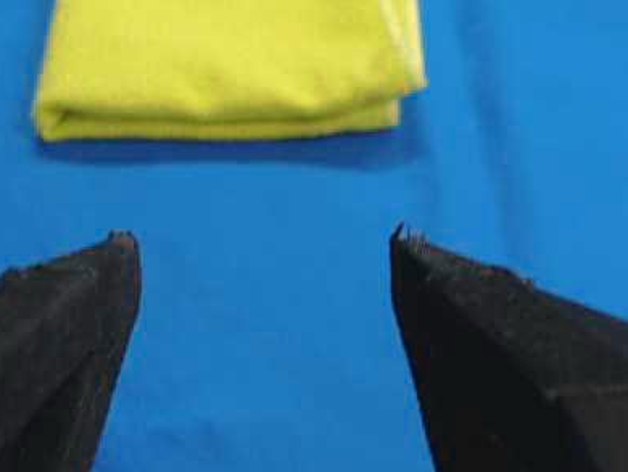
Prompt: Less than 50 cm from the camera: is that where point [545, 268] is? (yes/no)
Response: Yes

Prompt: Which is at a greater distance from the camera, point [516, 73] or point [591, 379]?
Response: Point [516, 73]

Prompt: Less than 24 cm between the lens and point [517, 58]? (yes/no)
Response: No

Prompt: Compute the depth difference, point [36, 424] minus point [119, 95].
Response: -25.5 cm

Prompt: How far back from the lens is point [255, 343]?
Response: 35.2 cm

